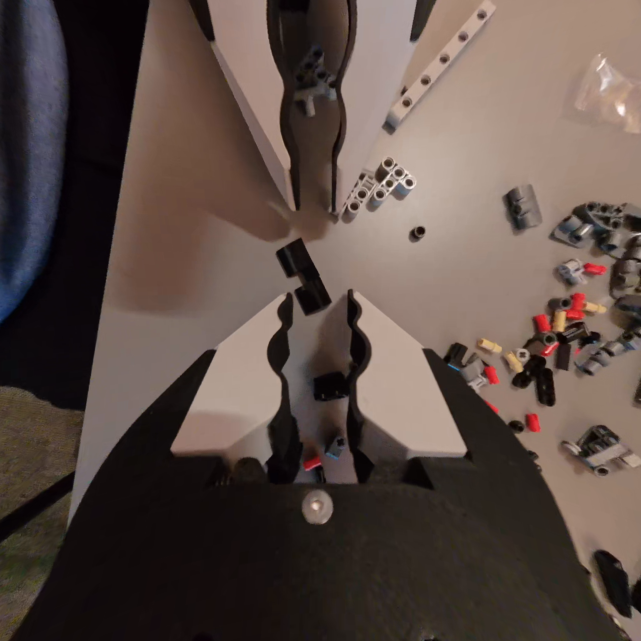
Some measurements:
Depth-wise, of the point at [385, 512] and the point at [380, 264], the nearer is the point at [385, 512].
Along the camera's viewing axis, the point at [405, 346] is 95 mm out.
The camera sees the point at [202, 66] at a depth of 151 mm.
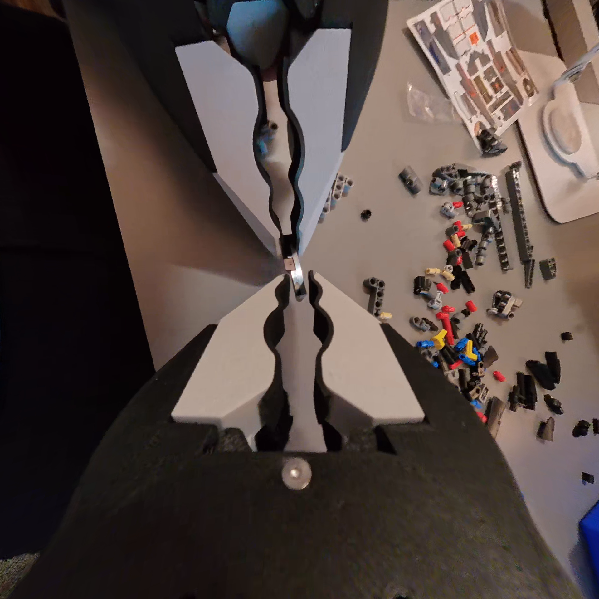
Depth-wise, of the point at [446, 219] and the point at [69, 345], the nearer is the point at [69, 345].
Along the camera's viewing axis, the point at [295, 334] is 173 mm out.
The camera sees the point at [111, 118] at a depth of 148 mm.
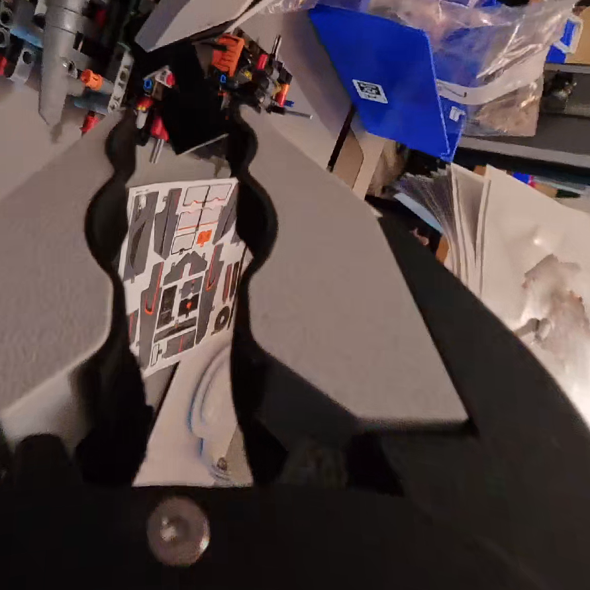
Depth-wise, of the point at [587, 129] and the point at [195, 519], the nearer is the point at [195, 519].
Along the camera's viewing axis, the point at [94, 585] is 51 mm out.
The camera sees the point at [162, 251] at a depth of 352 mm.
